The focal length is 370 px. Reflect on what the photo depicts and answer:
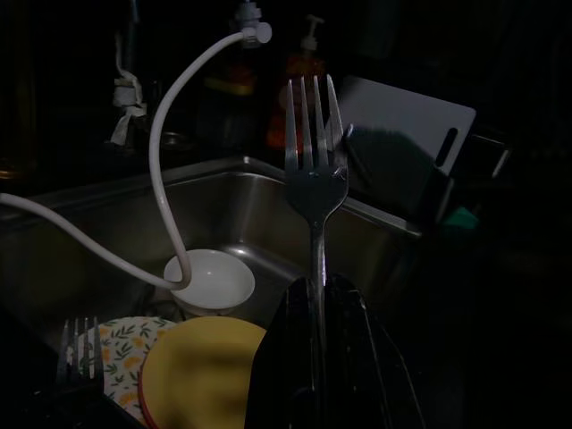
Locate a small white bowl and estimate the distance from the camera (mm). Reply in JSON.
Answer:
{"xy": [210, 280], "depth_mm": 597}

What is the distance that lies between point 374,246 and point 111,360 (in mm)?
437

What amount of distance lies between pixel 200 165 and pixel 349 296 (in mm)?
535

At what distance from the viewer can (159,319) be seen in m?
0.514

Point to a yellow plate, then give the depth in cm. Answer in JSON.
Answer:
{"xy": [201, 370], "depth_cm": 44.8}

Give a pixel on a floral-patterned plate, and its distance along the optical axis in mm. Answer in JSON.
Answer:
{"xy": [121, 353], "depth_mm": 449}

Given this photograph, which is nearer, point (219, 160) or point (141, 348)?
point (141, 348)

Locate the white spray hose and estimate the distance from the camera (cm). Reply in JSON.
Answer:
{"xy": [159, 180], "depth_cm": 37.4}

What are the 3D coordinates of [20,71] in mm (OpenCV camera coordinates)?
(-265, -144, 349)

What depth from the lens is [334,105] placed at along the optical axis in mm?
144

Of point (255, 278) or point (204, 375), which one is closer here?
point (204, 375)

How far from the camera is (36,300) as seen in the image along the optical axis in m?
0.399

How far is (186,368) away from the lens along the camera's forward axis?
1.446 ft

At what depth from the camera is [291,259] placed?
70.7 cm

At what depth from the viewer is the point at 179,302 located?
55.4cm

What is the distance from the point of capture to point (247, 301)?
611 mm

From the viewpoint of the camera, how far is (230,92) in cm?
64.6

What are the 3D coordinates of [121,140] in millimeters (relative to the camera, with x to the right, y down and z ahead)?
(-225, -103, 477)

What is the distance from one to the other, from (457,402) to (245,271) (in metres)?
0.426

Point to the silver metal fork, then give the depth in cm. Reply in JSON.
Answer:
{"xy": [315, 174], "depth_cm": 12.7}

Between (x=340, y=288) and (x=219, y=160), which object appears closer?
(x=340, y=288)

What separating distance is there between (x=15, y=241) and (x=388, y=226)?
529mm
